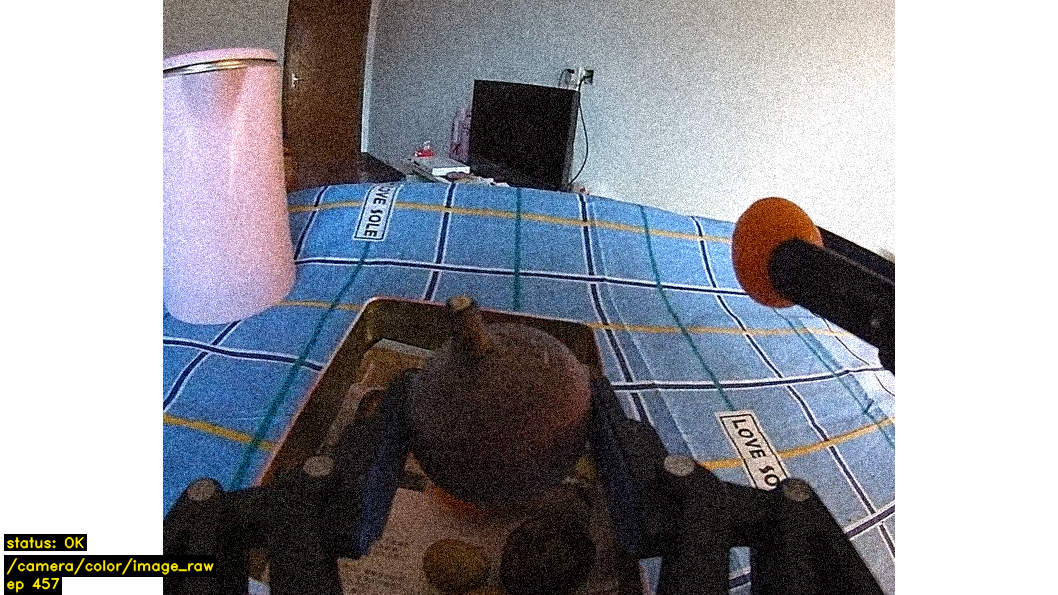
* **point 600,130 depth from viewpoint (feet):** 5.4
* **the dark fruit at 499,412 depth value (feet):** 0.3
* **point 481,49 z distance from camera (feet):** 7.1
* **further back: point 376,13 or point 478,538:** point 376,13
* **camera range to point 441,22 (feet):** 8.1
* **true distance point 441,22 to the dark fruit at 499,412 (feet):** 10.4
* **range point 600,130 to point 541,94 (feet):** 1.0
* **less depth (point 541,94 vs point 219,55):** point 219,55
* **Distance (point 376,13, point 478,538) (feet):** 15.3
